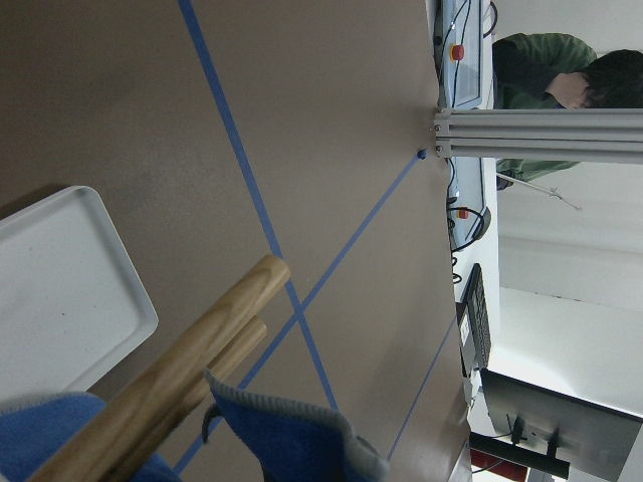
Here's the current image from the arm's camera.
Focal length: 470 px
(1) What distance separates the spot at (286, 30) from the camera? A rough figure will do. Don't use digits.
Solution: thirty-nine centimetres
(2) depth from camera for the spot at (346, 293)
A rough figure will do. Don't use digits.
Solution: fifty-four centimetres
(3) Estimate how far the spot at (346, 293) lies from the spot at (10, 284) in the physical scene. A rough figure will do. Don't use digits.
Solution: thirty-six centimetres
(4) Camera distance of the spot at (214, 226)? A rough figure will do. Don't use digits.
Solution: thirty-five centimetres
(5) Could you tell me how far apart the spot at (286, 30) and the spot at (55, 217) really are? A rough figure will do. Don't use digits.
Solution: twenty-four centimetres
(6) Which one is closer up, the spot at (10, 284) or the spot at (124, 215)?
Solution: the spot at (10, 284)
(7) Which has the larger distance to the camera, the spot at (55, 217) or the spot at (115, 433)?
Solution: the spot at (55, 217)
